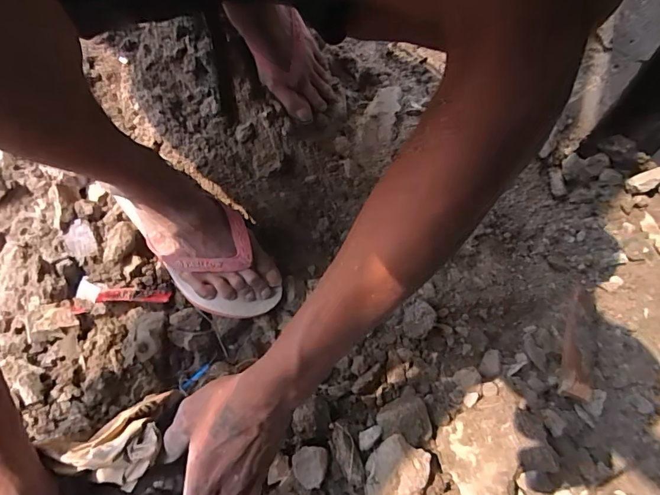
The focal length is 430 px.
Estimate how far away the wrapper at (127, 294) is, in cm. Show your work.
Edge pixels: (70, 305), (173, 292)
Real size ≈ 11.9 cm
Size in pixels = √((173 − 70)² + (305 − 292)²) = 104 px
Distance from the camera = focal length × real size / size in pixels = 430 × 11.9 / 104 = 49.2 cm
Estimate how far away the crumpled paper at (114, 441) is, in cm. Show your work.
Edge pixels: (33, 443), (162, 443)
Real size ≈ 11.2 cm
Size in pixels = 162 − 33 = 129 px
Distance from the camera = focal length × real size / size in pixels = 430 × 11.2 / 129 = 37.3 cm
